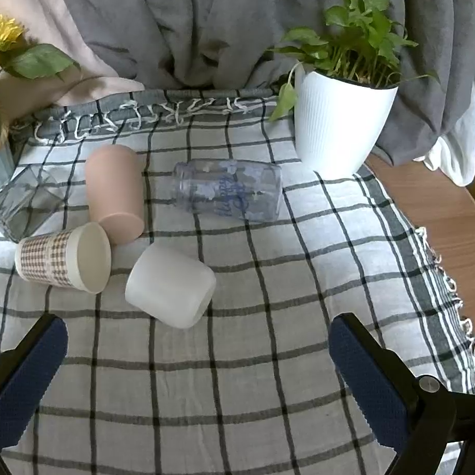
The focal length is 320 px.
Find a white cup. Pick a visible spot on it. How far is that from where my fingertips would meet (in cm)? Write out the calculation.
Where the fingertips would meet: pixel (198, 312), depth ~ 12.9 cm
White cup: pixel (171, 285), depth ~ 26.6 cm
Forward = object depth - fingertip depth = 26.6 - 12.9 = 13.7 cm
Right of the fingertips ~ -2.2 cm
Down from the fingertips ~ 1.5 cm
Distance = sqrt(forward**2 + right**2 + down**2) = sqrt(13.7**2 + (-2.2)**2 + 1.5**2) = 14.0 cm
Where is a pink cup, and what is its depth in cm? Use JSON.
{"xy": [113, 192], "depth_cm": 34.3}
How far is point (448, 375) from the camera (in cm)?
22.8
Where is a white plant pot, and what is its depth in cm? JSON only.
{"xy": [340, 127], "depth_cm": 35.4}
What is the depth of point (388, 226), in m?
0.358
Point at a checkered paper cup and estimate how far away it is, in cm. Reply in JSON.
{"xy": [63, 258], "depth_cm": 28.5}
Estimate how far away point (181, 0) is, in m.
0.387
